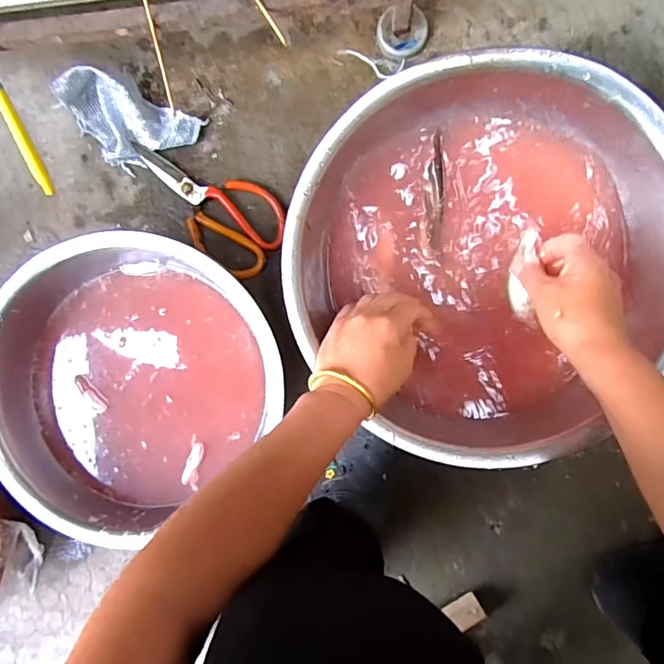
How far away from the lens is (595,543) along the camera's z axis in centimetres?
55.2

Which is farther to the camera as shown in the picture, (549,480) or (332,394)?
(549,480)

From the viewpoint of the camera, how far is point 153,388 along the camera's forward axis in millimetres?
537

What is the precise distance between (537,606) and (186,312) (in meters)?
0.54

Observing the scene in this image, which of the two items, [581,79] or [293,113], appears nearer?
[581,79]

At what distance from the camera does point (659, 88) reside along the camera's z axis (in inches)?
20.60

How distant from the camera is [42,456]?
20.91 inches

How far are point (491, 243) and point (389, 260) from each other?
0.11 metres

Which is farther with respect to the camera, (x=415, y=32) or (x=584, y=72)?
(x=415, y=32)

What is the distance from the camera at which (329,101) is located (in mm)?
547

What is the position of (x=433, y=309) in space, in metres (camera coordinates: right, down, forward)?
(0.112, -0.024, 0.525)

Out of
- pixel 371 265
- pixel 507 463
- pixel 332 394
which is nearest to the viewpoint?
pixel 332 394

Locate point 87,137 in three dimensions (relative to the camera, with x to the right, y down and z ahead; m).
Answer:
(-0.290, -0.231, 0.566)

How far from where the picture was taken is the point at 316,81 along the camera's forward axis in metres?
0.55

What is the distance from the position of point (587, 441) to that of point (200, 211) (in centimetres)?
47.5

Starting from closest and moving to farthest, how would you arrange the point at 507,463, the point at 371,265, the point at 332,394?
the point at 332,394
the point at 507,463
the point at 371,265

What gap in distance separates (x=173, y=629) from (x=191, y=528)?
2.18 inches

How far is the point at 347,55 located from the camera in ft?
1.78

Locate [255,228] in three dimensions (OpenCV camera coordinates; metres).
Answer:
(-0.090, -0.121, 0.561)

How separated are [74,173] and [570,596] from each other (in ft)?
2.54

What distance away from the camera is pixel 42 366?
0.56 m

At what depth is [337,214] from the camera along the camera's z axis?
1.667 ft

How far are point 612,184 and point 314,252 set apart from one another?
12.38 inches
